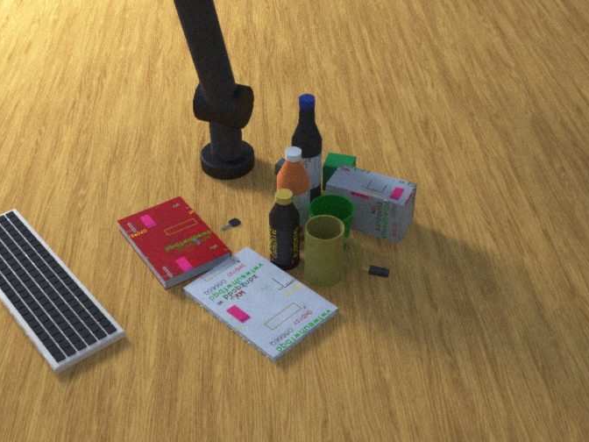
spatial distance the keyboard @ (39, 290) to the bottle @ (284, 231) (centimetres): 45
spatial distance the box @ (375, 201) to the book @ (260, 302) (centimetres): 29
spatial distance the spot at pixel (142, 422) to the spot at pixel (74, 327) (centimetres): 23
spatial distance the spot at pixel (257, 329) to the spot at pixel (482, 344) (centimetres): 37
